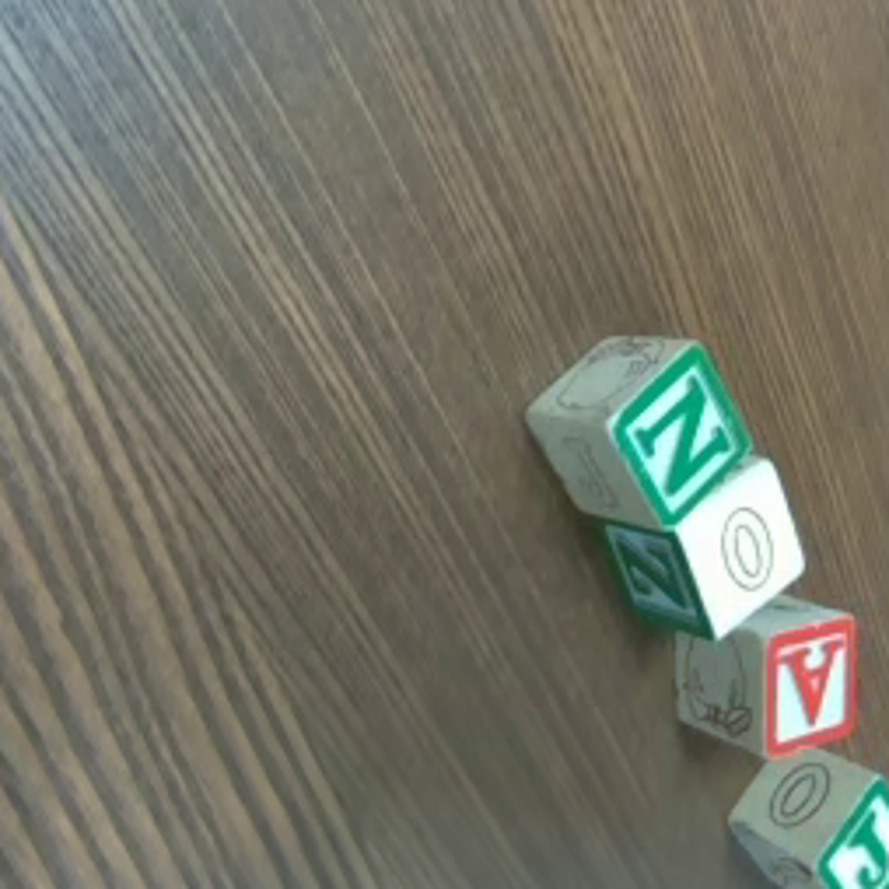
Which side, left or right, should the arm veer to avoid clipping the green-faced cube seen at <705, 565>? left
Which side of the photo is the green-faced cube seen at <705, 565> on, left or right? right
